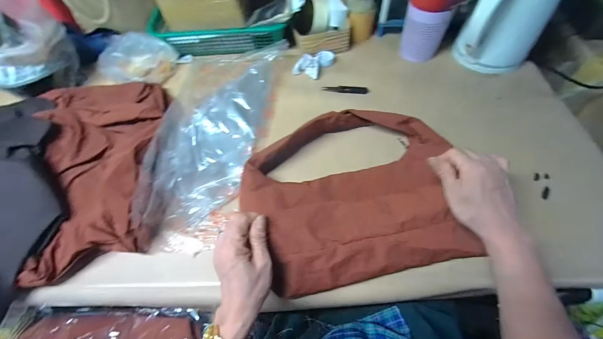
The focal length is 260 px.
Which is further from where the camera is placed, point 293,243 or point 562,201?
point 562,201

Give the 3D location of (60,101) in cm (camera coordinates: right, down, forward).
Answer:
(-52.4, -14.8, 56.6)

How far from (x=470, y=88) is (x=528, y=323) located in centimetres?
46.5

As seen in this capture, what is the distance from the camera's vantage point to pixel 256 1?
2.433 ft

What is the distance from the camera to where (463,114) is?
0.551 metres

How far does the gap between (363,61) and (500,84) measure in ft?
1.053

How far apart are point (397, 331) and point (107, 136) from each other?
25.44 inches

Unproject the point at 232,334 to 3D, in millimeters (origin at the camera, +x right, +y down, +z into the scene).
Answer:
(-78, 187, 296)

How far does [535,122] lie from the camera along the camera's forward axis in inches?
18.61

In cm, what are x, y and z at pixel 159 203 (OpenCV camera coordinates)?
(-24.0, 5.8, 44.0)

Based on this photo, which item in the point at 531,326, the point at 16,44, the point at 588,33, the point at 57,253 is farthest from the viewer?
the point at 588,33

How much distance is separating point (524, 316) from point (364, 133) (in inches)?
13.96

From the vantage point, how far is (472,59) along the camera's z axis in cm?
59.3

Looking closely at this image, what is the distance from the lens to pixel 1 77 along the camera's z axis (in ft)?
1.872

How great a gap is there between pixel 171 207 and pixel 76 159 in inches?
8.62

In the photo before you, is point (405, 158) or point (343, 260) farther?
point (405, 158)

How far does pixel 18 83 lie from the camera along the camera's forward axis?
0.570 meters

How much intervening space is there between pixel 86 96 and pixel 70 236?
354 mm

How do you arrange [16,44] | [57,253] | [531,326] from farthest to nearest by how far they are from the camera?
[16,44] → [57,253] → [531,326]

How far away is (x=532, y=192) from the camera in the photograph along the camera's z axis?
44.6 cm

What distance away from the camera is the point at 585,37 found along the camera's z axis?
2.202ft

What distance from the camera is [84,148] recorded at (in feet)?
1.683
